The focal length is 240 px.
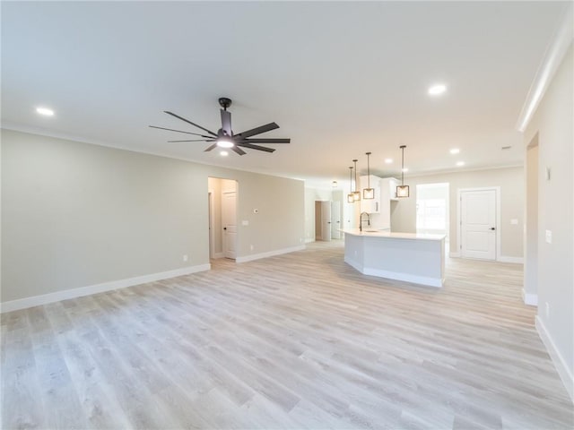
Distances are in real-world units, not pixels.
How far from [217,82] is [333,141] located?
2.47 m

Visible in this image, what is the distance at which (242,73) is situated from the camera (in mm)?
2324

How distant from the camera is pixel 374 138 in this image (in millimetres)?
4242

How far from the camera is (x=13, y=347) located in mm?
2664

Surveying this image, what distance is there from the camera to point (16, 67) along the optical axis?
7.30ft

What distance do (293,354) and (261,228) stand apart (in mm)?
5382

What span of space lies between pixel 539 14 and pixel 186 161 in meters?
5.83

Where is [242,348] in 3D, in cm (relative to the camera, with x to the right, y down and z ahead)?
(-48, 143, 262)

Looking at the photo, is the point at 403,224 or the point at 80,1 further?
the point at 403,224

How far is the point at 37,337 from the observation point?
113 inches

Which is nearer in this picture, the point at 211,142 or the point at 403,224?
the point at 211,142

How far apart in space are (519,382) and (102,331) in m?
4.30

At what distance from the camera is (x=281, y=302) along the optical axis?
3.90 metres

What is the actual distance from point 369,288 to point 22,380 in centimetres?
450

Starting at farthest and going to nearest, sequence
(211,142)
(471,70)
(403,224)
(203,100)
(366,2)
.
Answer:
1. (403,224)
2. (211,142)
3. (203,100)
4. (471,70)
5. (366,2)

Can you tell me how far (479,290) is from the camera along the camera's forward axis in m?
4.33

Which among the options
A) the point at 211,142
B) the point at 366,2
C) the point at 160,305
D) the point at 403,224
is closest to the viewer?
the point at 366,2

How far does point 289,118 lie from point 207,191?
3.54 m

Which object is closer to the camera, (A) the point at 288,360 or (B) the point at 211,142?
(A) the point at 288,360

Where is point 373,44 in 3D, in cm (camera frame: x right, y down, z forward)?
(67, -133, 190)

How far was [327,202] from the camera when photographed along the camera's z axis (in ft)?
38.8

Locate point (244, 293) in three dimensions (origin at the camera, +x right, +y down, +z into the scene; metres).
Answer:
(-0.76, 1.40, 4.37)

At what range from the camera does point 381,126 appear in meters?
3.69
